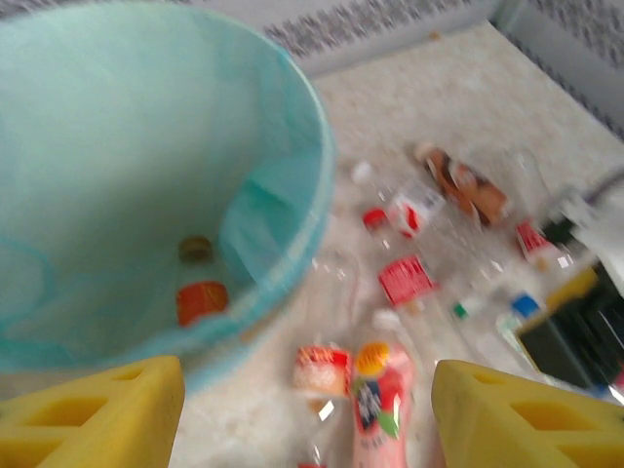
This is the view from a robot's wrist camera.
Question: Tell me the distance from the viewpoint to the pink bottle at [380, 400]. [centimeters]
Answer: Around 37.2 cm.

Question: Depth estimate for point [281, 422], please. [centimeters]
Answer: Around 41.8 cm.

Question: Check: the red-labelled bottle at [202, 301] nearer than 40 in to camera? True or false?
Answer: True.

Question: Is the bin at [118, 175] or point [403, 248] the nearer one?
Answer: The bin at [118, 175].

